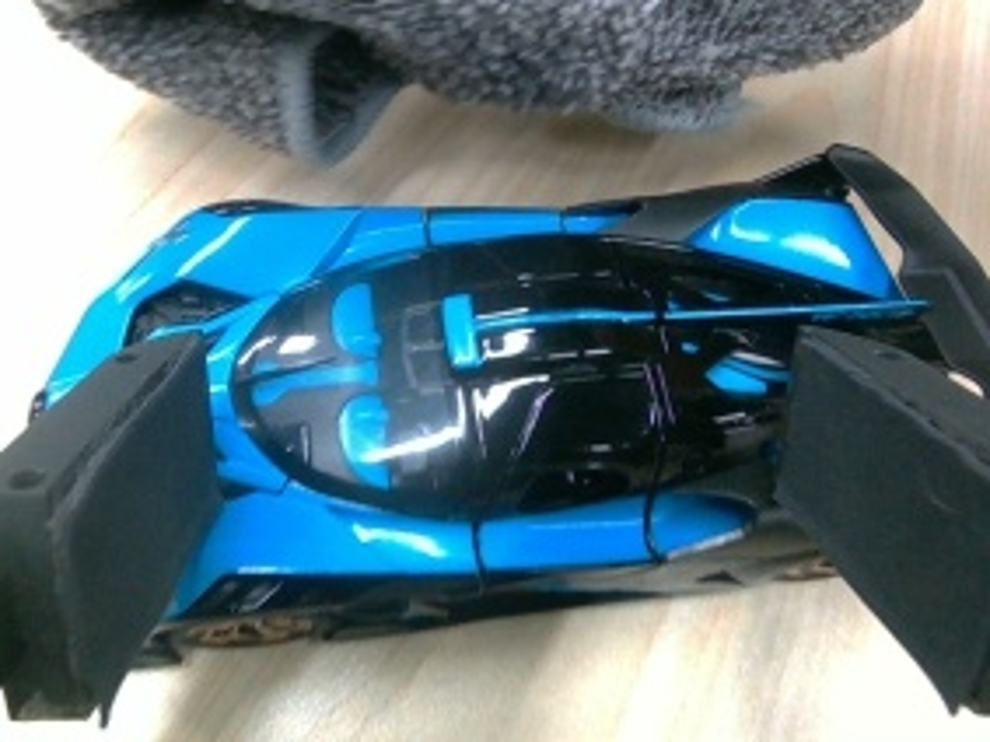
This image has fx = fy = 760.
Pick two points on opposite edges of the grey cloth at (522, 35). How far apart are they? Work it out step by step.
Real size ≈ 14.6 cm
Opposite edges: (61, 35), (886, 35)
Size in the image = 886 − 61 = 825 px
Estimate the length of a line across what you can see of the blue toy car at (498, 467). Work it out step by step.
Real size ≈ 6.4 cm
Opposite edges: (475, 212), (511, 610)
Size in the image = √((511 − 475)² + (610 − 212)²) = 400 px
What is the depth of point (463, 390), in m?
0.106
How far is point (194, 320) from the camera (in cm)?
11.7
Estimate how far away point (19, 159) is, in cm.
15.8
